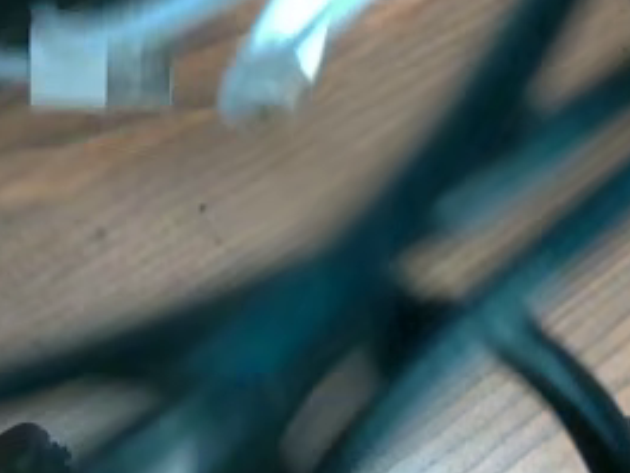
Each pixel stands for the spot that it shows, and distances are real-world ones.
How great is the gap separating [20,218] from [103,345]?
0.155 feet

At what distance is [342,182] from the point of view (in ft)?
0.919

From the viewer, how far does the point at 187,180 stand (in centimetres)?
26.6

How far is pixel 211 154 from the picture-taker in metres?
0.269

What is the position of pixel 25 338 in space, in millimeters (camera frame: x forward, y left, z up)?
(250, 88, -31)

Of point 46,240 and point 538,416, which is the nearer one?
point 46,240

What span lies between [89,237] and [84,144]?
0.030 meters

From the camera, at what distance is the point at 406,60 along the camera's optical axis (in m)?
0.290

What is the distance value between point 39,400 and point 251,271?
0.076m

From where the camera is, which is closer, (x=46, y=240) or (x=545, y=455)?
(x=46, y=240)

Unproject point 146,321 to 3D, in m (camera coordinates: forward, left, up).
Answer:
(0.259, 0.053, -0.027)

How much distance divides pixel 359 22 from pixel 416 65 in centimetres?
2.7

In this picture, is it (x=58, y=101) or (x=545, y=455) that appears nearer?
(x=58, y=101)

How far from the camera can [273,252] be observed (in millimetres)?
272

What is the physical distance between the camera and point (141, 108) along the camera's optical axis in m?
0.264

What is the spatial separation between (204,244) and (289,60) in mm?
73

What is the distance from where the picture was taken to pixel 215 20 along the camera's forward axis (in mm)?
273

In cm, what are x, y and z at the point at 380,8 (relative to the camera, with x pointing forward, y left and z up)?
(29.0, -2.5, 8.7)

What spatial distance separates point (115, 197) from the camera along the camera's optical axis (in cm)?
26.0

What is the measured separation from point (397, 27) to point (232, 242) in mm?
103

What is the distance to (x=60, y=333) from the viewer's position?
253 mm
